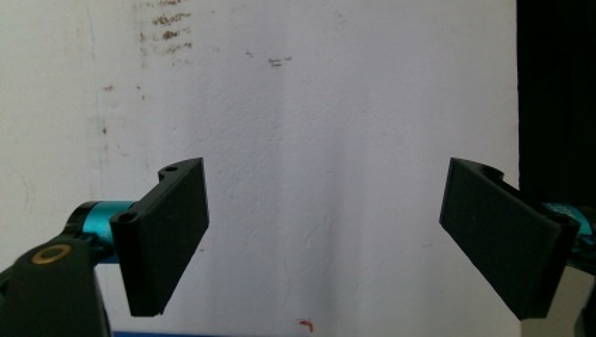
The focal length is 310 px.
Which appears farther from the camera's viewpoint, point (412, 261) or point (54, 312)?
point (412, 261)

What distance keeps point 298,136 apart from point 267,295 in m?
0.117

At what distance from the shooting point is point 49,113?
0.758ft

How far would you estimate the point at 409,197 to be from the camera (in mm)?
211

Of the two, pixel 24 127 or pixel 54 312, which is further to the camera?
pixel 24 127

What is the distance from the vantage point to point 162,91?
0.733 ft

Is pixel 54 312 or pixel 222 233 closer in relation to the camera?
pixel 54 312

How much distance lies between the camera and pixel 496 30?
8.03 inches

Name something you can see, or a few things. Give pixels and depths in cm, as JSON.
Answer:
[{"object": "smudges", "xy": [165, 32], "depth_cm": 22.2}]

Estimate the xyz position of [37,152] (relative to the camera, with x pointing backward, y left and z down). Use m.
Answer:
(-0.233, 0.201, -0.013)

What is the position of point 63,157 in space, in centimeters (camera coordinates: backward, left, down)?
(-23.1, 17.9, -0.8)

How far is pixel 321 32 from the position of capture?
0.213 metres

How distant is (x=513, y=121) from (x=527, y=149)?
0.039 metres

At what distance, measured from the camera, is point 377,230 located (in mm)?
214

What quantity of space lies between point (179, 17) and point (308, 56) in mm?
99

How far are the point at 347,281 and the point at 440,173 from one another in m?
0.100

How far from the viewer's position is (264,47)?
0.217m

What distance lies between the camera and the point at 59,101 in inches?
9.06
